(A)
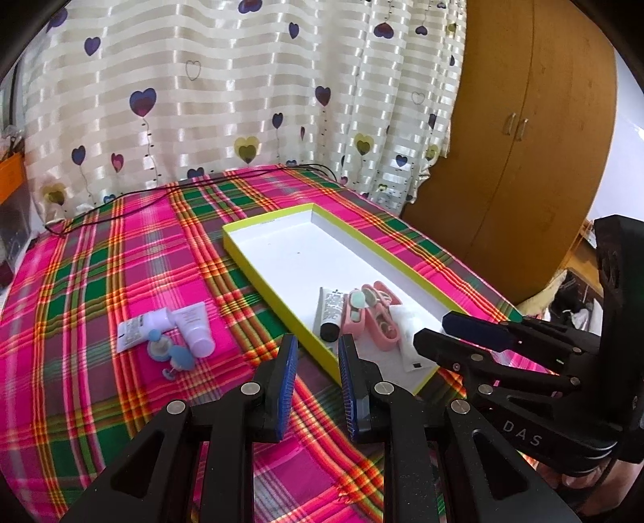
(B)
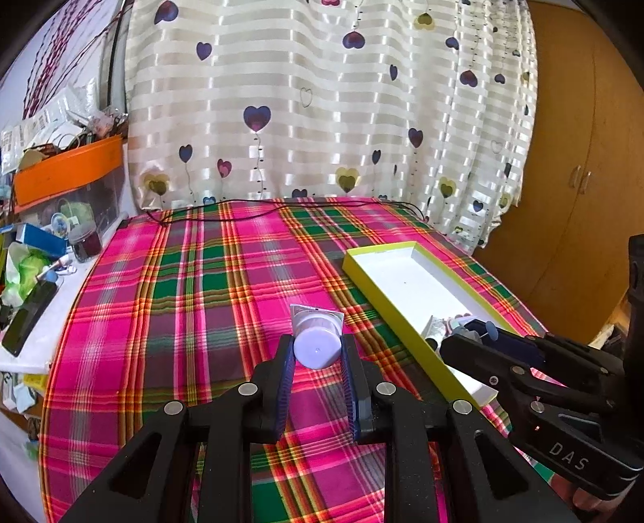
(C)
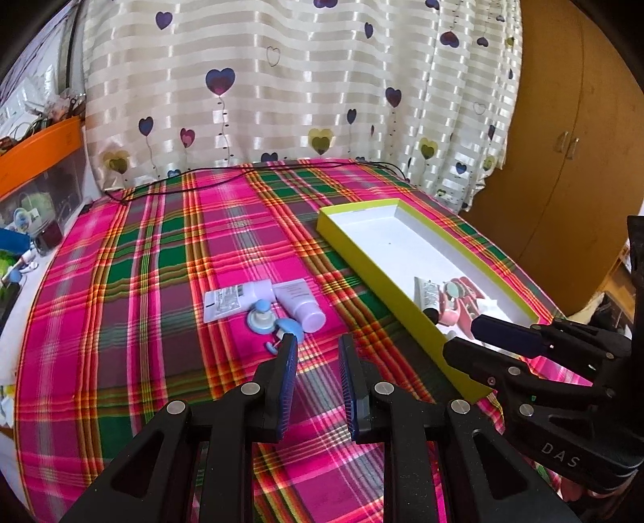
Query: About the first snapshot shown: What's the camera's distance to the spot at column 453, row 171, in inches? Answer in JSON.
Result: {"result_in": 35.0}
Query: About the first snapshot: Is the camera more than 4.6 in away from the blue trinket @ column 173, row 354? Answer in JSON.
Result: {"result": true}
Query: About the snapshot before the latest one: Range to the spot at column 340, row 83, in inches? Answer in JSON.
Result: {"result_in": 21.2}
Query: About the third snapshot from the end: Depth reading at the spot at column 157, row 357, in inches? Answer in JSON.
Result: {"result_in": 6.9}
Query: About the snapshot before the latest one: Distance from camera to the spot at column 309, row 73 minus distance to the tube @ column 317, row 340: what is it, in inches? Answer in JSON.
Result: {"result_in": 14.6}
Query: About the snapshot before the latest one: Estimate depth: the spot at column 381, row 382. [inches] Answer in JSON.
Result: {"result_in": 3.2}
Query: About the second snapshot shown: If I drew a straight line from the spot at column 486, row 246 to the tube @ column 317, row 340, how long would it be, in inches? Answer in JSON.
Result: {"result_in": 48.2}
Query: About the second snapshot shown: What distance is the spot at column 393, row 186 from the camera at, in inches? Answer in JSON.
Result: {"result_in": 31.0}
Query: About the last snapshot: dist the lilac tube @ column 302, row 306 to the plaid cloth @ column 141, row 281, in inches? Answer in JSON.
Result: {"result_in": 7.5}
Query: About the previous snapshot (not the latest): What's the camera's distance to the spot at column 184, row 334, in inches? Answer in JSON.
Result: {"result_in": 9.8}
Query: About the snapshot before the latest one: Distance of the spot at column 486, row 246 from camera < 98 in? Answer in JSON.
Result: {"result": true}
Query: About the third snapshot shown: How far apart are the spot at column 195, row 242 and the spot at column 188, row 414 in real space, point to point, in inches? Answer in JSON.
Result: {"result_in": 10.7}
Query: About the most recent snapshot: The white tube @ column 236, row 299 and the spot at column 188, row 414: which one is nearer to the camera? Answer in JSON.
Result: {"result": "spot at column 188, row 414"}
